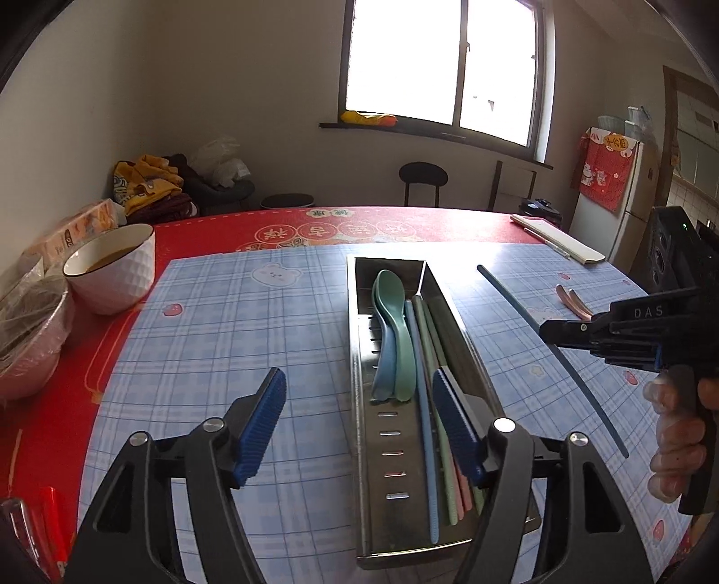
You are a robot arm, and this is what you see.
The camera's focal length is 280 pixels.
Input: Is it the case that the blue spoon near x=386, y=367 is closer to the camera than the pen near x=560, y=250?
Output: yes
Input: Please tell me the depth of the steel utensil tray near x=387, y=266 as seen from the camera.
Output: 31.0 cm
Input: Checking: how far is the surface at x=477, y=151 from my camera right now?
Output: 128.4 cm
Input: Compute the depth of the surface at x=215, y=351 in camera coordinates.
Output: 22.5 cm
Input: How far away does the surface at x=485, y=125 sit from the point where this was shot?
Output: 133.3 cm
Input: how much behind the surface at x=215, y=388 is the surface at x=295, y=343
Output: 5.1 cm
